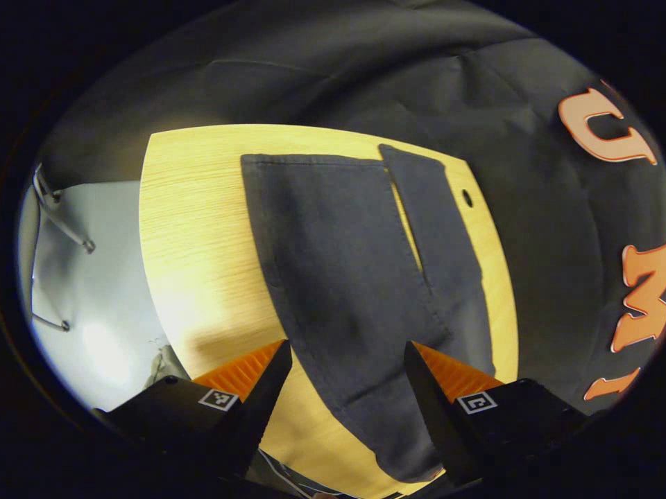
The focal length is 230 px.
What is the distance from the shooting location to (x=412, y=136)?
26.09 inches

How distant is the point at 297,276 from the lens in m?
0.213

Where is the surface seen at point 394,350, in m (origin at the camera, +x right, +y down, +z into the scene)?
(0.074, 0.142, 0.241)

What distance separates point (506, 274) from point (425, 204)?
0.461 meters

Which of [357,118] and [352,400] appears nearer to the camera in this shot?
[352,400]

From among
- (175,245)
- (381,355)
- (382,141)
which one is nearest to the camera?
(175,245)

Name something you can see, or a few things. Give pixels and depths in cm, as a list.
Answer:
- flat jeans (350, 277): 24.1 cm

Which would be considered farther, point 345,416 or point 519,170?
point 519,170

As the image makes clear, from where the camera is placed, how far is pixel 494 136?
472 millimetres

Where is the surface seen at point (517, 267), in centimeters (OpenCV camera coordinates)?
(58.0, 6.4, 52.3)

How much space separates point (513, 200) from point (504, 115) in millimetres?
323

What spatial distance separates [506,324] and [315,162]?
68.7cm

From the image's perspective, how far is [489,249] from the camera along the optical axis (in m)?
0.489

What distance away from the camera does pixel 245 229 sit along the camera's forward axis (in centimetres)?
20.3

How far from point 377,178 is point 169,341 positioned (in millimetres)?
345

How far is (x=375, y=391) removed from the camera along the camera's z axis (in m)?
0.208

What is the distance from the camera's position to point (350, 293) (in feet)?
0.774

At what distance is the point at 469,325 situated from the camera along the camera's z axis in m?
0.342
